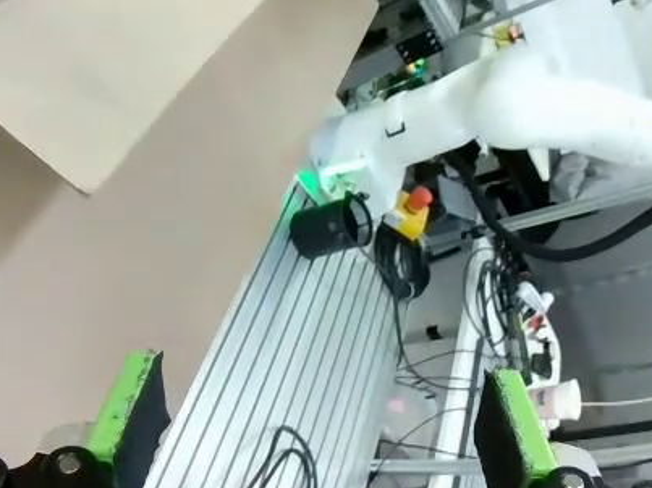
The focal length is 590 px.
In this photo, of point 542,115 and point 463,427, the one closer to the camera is point 542,115.
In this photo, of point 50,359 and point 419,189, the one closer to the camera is point 50,359.
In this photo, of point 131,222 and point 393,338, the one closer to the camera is point 131,222.
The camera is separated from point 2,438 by 35.2 centimetres.
